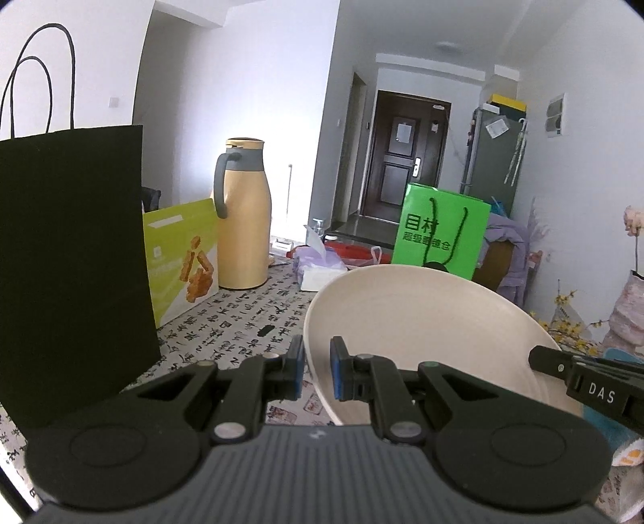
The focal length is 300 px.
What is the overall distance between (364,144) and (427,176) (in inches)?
47.87

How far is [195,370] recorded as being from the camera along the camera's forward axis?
0.286ft

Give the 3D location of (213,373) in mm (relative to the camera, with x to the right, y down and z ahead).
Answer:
(-34, 34, 89)

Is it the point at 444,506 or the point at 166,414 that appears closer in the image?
the point at 444,506

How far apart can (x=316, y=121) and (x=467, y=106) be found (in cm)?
309.4

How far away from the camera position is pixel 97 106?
1.77 metres

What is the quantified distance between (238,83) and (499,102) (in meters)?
2.95

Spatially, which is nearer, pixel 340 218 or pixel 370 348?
pixel 370 348

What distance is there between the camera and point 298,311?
0.63 metres

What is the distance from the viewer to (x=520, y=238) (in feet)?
3.62

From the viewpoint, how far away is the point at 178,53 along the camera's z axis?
292.6cm

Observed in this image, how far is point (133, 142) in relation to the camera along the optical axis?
28.4cm

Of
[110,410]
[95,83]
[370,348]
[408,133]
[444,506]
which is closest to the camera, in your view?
[444,506]

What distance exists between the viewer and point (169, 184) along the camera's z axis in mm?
3631

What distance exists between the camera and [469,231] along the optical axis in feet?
1.84

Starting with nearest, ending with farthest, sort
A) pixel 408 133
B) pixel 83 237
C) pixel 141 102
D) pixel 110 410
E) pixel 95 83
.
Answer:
1. pixel 110 410
2. pixel 83 237
3. pixel 95 83
4. pixel 141 102
5. pixel 408 133

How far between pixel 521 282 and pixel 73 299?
143.6 cm

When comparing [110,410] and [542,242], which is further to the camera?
[542,242]

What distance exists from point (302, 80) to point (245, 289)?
9.081ft

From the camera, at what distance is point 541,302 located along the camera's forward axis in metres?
1.66

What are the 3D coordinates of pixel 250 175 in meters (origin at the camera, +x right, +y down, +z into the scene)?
(-0.144, -0.196, 0.605)

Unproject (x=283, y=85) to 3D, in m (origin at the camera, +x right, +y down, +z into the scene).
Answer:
(-0.365, -1.901, 2.711)

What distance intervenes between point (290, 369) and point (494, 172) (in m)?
3.43
